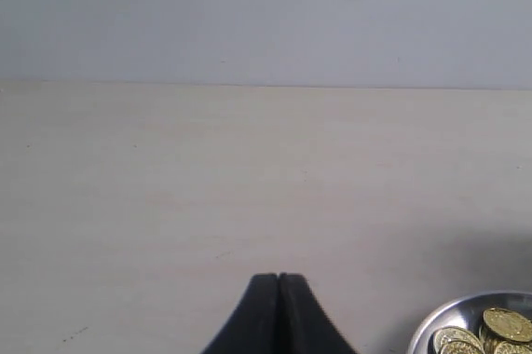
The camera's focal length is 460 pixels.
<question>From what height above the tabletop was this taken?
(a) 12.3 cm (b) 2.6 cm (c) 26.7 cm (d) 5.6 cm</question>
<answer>c</answer>
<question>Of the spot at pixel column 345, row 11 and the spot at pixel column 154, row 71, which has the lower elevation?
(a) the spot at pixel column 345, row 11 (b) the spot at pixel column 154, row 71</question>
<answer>b</answer>
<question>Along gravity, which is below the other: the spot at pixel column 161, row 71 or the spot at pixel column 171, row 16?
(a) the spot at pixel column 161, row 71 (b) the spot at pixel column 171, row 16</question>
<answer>a</answer>
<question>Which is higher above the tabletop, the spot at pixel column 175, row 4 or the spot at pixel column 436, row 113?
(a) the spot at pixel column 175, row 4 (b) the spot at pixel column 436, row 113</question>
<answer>a</answer>
